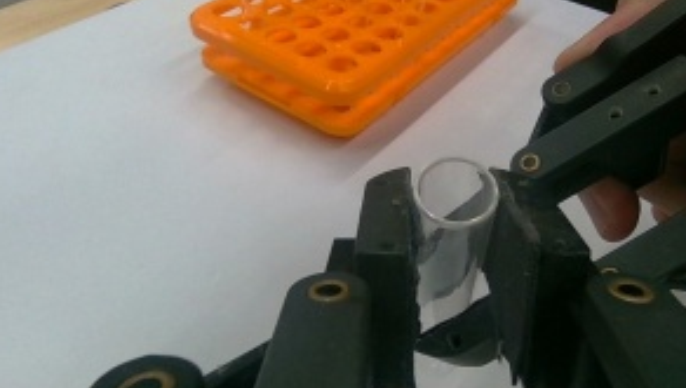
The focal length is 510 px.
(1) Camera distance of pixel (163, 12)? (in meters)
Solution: Somewhere near 0.414 m.
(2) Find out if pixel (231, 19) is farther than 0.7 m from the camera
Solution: no
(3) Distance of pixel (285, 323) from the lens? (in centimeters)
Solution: Maybe 6.7 cm.
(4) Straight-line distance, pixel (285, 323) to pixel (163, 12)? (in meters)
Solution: 0.403 m
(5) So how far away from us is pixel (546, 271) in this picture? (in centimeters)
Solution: It's roughly 7.4 cm from the lens.
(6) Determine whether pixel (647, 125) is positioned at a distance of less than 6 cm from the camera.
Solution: no
